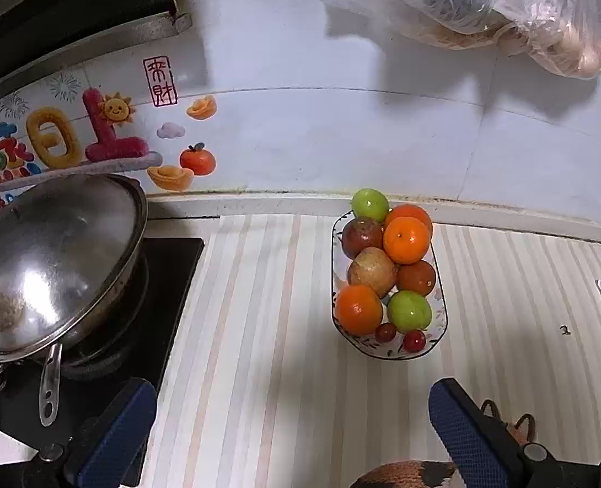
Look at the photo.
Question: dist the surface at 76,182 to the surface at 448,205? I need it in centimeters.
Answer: 59.6

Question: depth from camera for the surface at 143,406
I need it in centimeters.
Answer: 9.4

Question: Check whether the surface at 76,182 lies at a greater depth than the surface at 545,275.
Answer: no

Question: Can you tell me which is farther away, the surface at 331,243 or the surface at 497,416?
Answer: surface at 331,243

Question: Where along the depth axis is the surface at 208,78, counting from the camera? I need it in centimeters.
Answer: 43.0

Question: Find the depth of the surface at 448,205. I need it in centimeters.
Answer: 55.5

